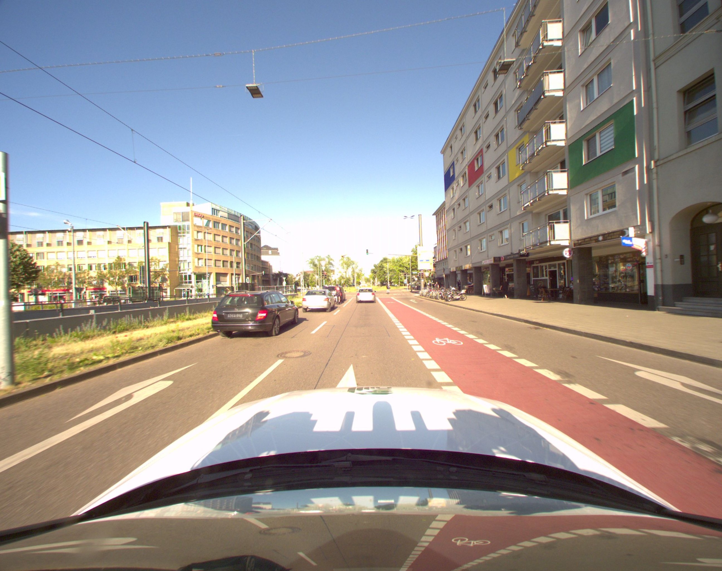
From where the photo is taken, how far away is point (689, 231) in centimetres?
1032

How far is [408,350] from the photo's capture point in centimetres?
649

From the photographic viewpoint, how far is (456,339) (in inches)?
298

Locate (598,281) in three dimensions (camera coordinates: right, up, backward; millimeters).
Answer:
(14214, 164, -16496)

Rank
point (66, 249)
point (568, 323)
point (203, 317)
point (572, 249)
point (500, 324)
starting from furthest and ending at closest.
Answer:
point (66, 249)
point (572, 249)
point (203, 317)
point (500, 324)
point (568, 323)

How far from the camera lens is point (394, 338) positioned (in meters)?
7.82

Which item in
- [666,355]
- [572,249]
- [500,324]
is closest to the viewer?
[666,355]

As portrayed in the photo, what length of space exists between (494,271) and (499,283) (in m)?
1.25

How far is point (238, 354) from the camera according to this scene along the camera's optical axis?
20.4 feet

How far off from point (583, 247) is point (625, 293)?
344 cm

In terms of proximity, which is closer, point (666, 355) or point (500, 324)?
point (666, 355)

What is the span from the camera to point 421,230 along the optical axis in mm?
39613

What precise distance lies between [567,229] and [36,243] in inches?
4631

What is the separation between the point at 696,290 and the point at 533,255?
30.9ft

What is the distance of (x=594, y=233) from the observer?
533 inches

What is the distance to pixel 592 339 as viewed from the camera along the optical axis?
7315 millimetres

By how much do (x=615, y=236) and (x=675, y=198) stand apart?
2.38 m

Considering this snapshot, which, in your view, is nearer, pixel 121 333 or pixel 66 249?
pixel 121 333

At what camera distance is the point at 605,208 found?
14.8m

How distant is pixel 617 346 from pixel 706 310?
6043 millimetres

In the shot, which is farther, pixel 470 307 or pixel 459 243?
pixel 459 243

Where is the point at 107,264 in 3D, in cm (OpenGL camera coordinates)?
(-6952, 523, -7277)

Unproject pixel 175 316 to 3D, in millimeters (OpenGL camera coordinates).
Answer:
(-8834, -1511, -12547)
